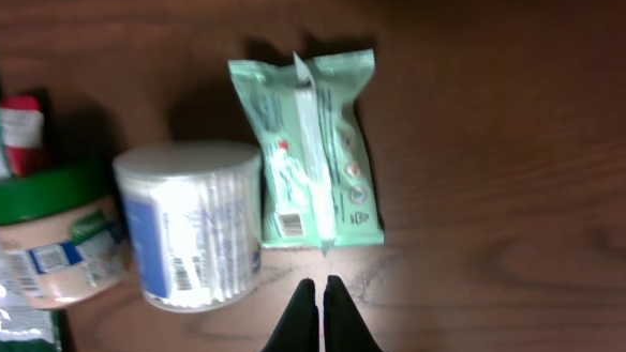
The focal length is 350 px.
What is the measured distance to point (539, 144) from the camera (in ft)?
0.730

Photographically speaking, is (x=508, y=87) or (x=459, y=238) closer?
(x=508, y=87)

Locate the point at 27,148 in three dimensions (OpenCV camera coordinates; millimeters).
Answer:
(-199, -19, 241)

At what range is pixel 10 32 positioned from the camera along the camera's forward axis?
0.234 meters

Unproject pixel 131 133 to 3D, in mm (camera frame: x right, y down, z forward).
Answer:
(-128, -30, 245)

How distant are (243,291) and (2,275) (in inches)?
8.58

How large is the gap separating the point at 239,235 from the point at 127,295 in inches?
6.27

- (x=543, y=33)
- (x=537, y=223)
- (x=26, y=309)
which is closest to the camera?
(x=543, y=33)

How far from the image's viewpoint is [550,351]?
0.861ft

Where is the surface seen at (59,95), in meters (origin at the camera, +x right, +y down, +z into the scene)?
(-0.177, -0.056, 0.243)

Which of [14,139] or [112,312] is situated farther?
[112,312]

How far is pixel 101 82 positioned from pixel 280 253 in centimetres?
17.3

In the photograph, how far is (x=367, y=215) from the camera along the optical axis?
227mm

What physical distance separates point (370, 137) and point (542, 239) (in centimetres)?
14.1

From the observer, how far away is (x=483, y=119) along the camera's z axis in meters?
0.221

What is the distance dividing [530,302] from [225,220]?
0.229 metres

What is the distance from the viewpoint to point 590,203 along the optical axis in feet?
0.753

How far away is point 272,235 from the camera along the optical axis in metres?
0.237

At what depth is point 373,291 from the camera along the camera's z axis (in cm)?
26.2

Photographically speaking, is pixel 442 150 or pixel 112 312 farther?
pixel 112 312

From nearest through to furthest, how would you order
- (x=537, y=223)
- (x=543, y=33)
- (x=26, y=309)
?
1. (x=543, y=33)
2. (x=537, y=223)
3. (x=26, y=309)

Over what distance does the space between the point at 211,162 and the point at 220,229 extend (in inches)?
1.44

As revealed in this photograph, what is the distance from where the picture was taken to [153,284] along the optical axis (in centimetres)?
19.1
